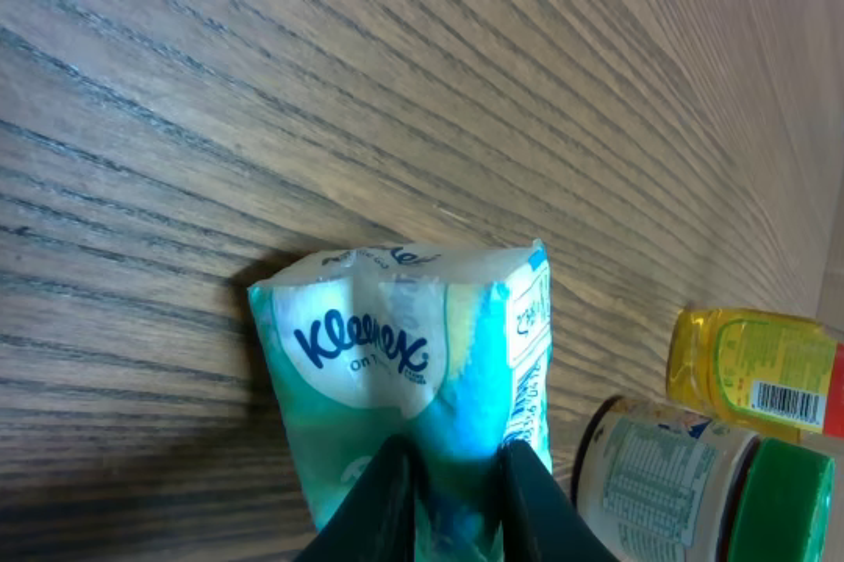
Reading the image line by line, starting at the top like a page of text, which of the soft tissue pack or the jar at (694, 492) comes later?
The jar
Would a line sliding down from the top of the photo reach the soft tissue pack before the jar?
Yes
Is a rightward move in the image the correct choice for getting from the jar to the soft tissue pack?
No
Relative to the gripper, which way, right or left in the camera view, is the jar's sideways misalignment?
Right
